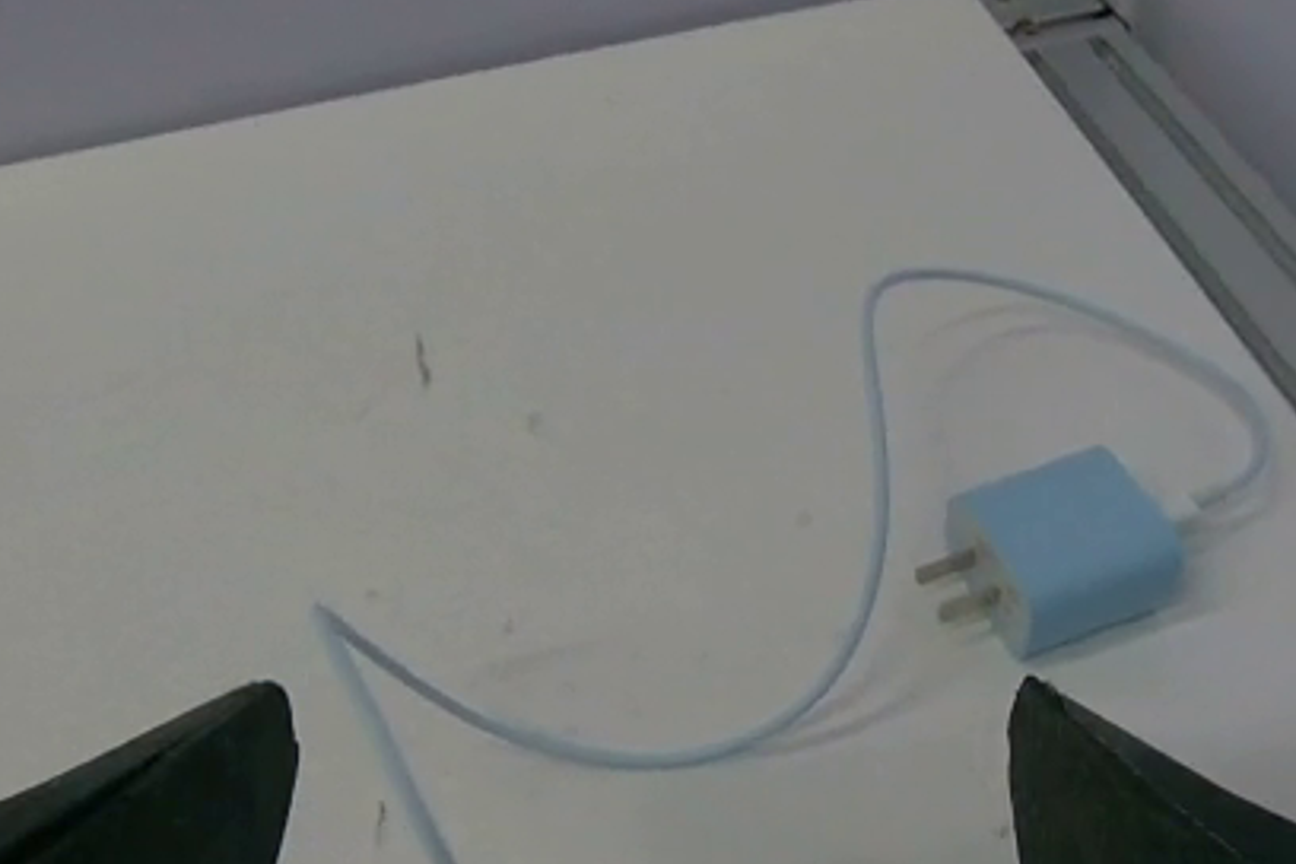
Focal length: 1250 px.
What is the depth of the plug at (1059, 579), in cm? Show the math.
Physical span ≈ 4.6 cm
Edges: (1016, 472), (1083, 640)
Span in the image = √((1083 - 1016)² + (640 - 472)²) = 181 px
Depth = focal length × physical span / span in the image = 1250 × 4.6 / 181 = 31.8 cm
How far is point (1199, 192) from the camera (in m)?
0.442
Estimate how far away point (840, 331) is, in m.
0.397
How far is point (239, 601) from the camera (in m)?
0.346
